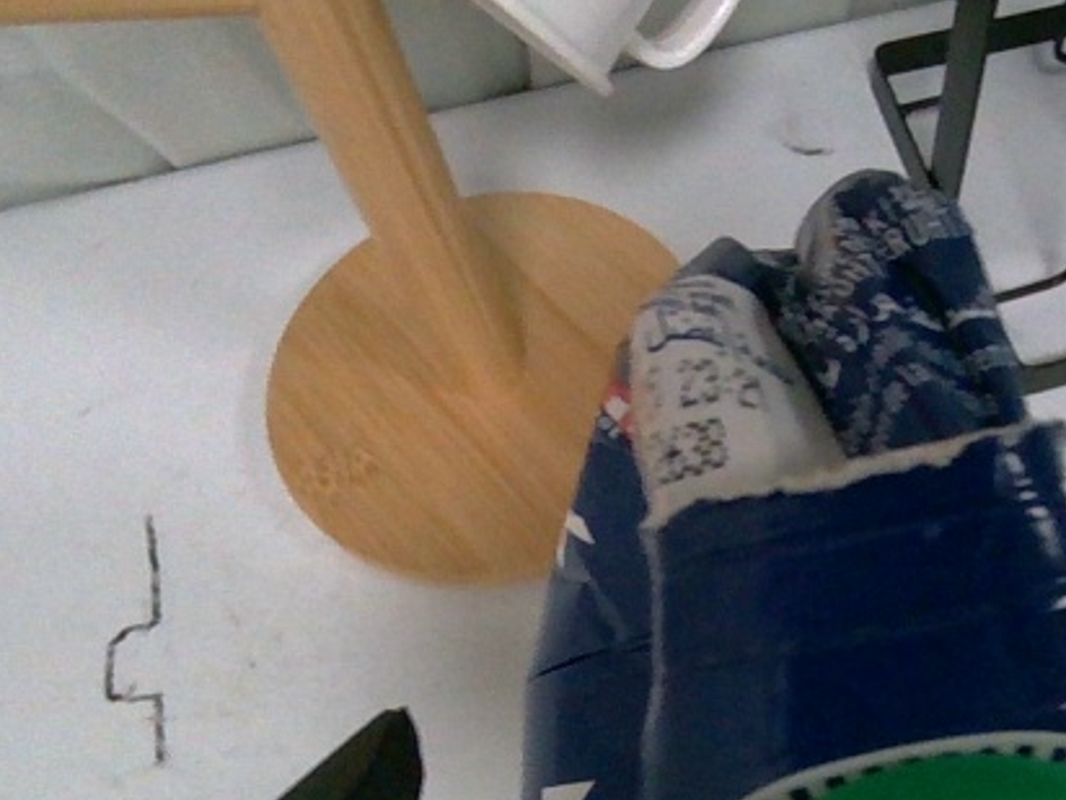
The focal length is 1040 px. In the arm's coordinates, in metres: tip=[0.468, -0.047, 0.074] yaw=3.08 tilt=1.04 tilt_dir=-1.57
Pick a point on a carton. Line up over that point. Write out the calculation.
Carton: pixel (849, 614)
Spot straight below the gripper: (780, 719)
Offset right in the picture ≈ 0.003 m
Offset up in the picture ≈ -0.007 m, ignoring height (the point only appears above the landing spot because of the viewpoint)
Picture right, in the arm's axes = (cos(yaw), sin(yaw)) = (cos(3.08), sin(3.08)) = (-0.998, 0.062)
Picture up, in the arm's axes = (-sin(yaw), cos(yaw)) = (-0.062, -0.998)
Move = offset right × picture right + offset up × picture up = 0.003 × (-0.998, 0.062) + (-0.007) × (-0.062, -0.998) = (-0.003, 0.007) m
New position = tip + move = (0.468, -0.047) + (-0.003, 0.007) = (0.465, -0.040) m
Distance to move = √((-0.003)² + 0.007²) = 0.008 m
Lined up before the move (within 0.02 m)? 0.008 < 0.02, so yes
